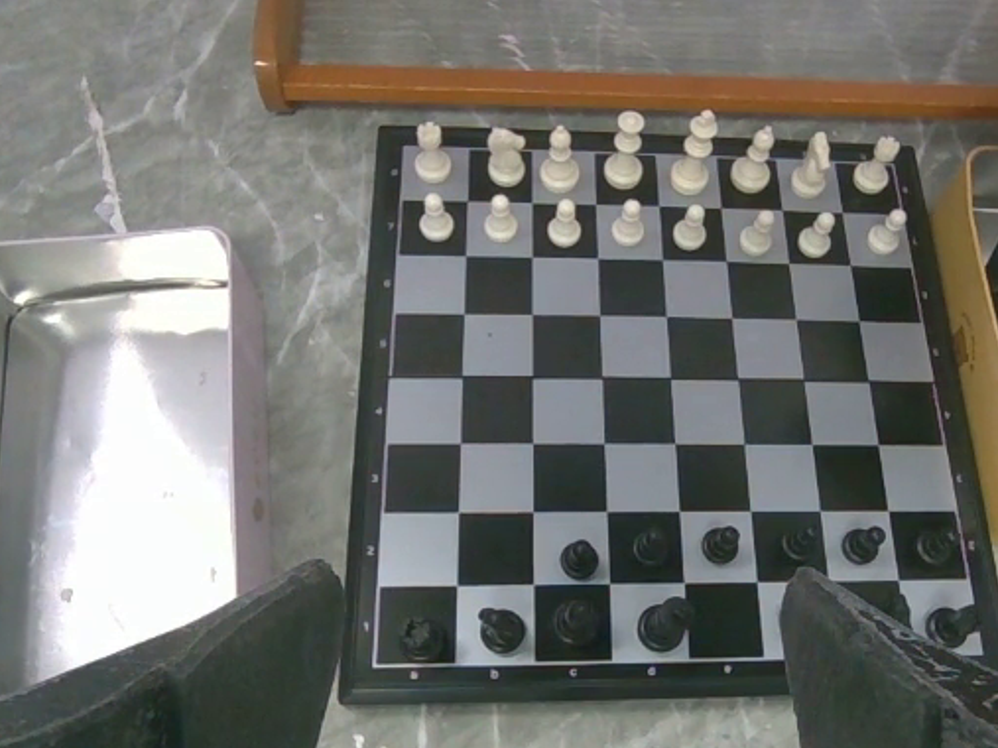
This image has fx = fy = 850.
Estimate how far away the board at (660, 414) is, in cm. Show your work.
True span ≈ 27.8 cm
Opposite edges: (359, 414), (963, 414)
Span in the image = 963 - 359 = 604 px
Distance from the camera = focal length × true span / span in the image = 850 × 27.8 / 604 = 39.1 cm
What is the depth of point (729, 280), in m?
0.413
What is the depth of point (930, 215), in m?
0.438
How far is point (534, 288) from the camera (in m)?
0.403
